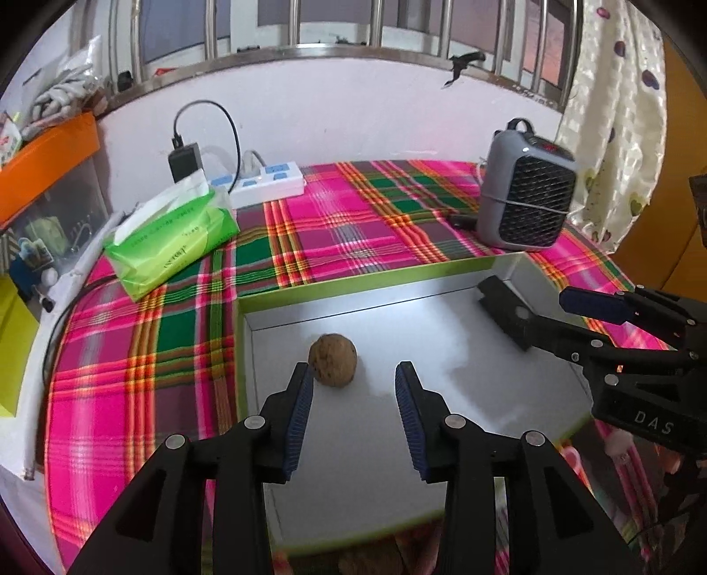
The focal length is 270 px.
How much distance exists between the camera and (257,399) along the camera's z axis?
15.2 centimetres

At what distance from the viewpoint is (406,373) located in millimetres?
107

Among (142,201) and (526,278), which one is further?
(142,201)

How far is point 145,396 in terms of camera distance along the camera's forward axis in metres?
0.144

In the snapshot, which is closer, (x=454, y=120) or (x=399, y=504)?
(x=399, y=504)

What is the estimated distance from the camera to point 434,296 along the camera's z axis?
214mm

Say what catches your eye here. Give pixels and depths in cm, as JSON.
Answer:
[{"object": "white tray", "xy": [336, 288], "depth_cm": 18.0}, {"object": "walnut", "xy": [332, 359], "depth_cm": 14.7}]

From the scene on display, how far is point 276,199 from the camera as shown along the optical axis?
1.075ft

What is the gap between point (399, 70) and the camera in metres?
0.347

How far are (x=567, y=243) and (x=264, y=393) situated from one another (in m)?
0.424

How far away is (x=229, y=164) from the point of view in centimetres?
40.0

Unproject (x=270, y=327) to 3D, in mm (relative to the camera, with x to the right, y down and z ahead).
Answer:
(-59, 20, 189)

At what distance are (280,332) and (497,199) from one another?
0.230 metres

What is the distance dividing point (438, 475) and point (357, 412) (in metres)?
0.091

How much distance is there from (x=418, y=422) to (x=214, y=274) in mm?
222

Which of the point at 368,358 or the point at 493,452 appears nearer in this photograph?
the point at 493,452

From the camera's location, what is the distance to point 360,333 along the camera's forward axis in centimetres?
18.9

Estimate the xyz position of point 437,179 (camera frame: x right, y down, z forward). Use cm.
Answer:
(13.9, -19.9, 40.3)
